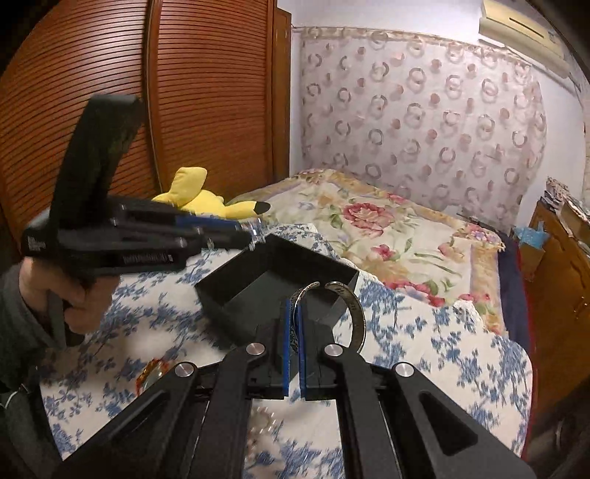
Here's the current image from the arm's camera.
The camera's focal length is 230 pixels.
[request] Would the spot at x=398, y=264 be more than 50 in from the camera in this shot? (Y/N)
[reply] N
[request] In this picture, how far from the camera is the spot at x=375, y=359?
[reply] 20.8 cm
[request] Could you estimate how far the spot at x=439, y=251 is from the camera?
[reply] 83.3 cm
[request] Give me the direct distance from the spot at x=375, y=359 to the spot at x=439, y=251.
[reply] 83.0 cm
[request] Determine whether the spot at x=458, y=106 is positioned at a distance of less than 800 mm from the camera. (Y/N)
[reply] N
